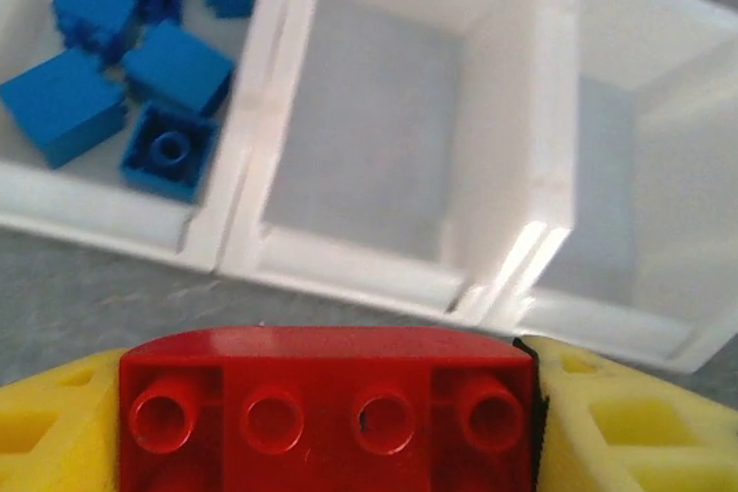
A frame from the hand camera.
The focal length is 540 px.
What would you say the width of the blue brick located at 66,109 is?
(A) 0.02 m
(B) 0.04 m
B
Find which of the red plastic brick located at 238,412 and the blue brick located at 66,109 lies farther from the camera.
(A) the red plastic brick
(B) the blue brick
B
